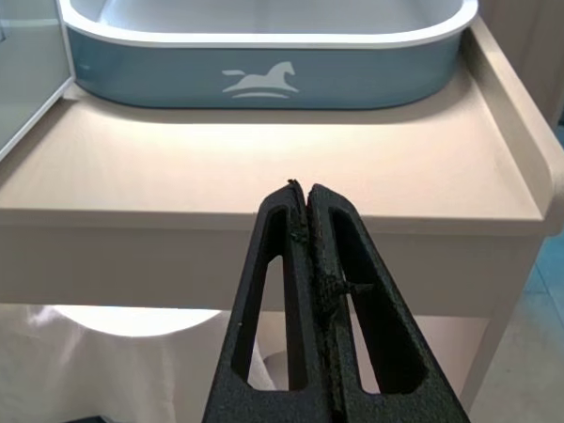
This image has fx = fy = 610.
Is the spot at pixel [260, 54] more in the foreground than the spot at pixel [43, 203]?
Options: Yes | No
No
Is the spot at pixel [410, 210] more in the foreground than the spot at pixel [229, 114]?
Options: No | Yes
Yes
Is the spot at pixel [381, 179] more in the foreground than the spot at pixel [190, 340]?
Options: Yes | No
Yes
